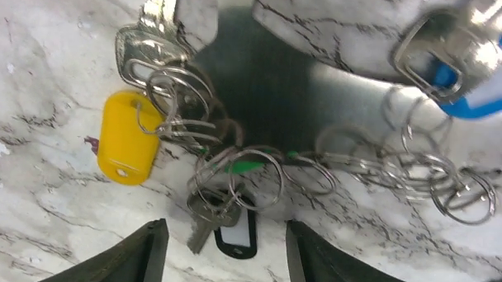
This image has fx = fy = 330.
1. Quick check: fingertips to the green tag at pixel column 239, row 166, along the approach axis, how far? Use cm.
0.8 centimetres
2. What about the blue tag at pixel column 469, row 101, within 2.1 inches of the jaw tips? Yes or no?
No
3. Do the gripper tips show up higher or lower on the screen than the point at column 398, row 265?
Higher
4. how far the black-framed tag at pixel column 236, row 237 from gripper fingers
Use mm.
17 millimetres
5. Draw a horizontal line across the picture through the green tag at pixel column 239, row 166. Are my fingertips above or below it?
Below
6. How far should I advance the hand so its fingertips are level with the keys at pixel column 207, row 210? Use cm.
0.6 centimetres
